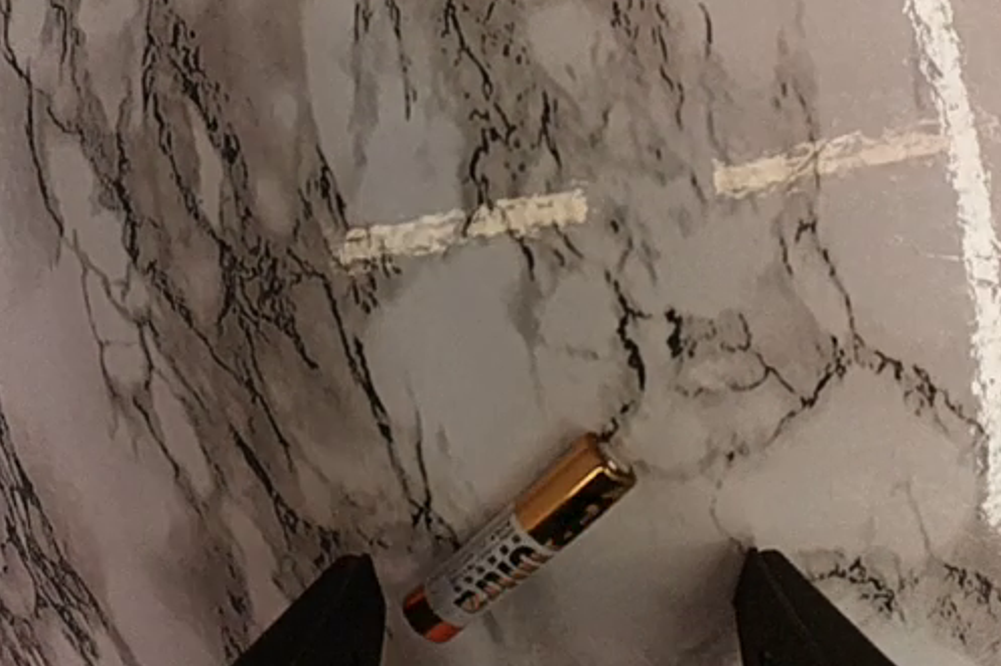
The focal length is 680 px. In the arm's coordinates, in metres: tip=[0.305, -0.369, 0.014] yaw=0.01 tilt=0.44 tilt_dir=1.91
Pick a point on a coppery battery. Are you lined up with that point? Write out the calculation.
Coppery battery: at (587, 483)
Where the gripper would land: (565, 571)
Gap right in the image ~ 0.004 m
Gap up in the image ~ 0.018 m
Image right, in the arm's axes = (cos(yaw), sin(yaw)) = (cos(0.01), sin(0.01)) = (1.000, 0.010)
Image up, in the arm's axes = (-sin(yaw), cos(yaw)) = (-0.010, 1.000)
Move = gap right * image right + gap up * image up = 0.004 * (1.000, 0.010) + 0.018 * (-0.010, 1.000) = (0.004, 0.018) m
Goal = tip + move = (0.305, -0.369) + (0.004, 0.018) = (0.309, -0.351) m
Length of the move = sqrt(0.004**2 + 0.018**2) = 0.018 m
Lined up (within 0.02 m)? 0.018 < 0.02, so yes
